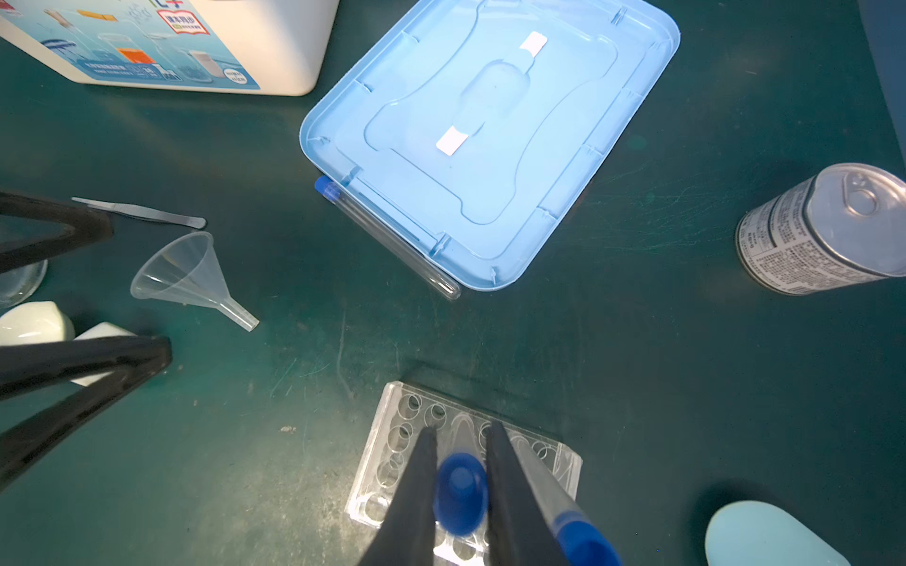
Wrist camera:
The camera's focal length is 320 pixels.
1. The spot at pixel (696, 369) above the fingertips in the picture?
Yes
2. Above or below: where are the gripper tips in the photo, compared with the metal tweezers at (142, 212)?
Below
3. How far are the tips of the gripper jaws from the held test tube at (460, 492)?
~1.7 cm
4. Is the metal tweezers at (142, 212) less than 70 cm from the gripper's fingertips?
Yes
